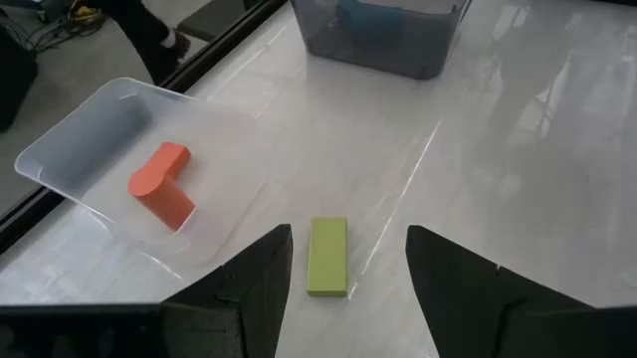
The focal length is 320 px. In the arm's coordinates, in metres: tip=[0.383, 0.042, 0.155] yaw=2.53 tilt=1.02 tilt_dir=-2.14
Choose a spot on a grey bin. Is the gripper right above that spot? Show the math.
Grey bin: pixel (392, 36)
Spot straight below the gripper: (350, 338)
Offset right in the image ≈ 0.060 m
Offset up in the image ≈ 0.279 m
Image right, in the arm's axes = (cos(yaw), sin(yaw)) = (cos(2.53), sin(2.53)) = (-0.819, 0.574)
Image up, in the arm's axes = (-sin(yaw), cos(yaw)) = (-0.574, -0.819)
Move = offset right · image right + offset up · image up = 0.060 · (-0.819, 0.574) + 0.279 · (-0.574, -0.819) = (-0.209, -0.194) m
New position = tip + move = (0.383, 0.042) + (-0.209, -0.194) = (0.174, -0.152) m
Distance to move = √((-0.209)² + (-0.194)²) = 0.285 m
Lined up (within 0.02 m)? 0.285 ≥ 0.02, so no
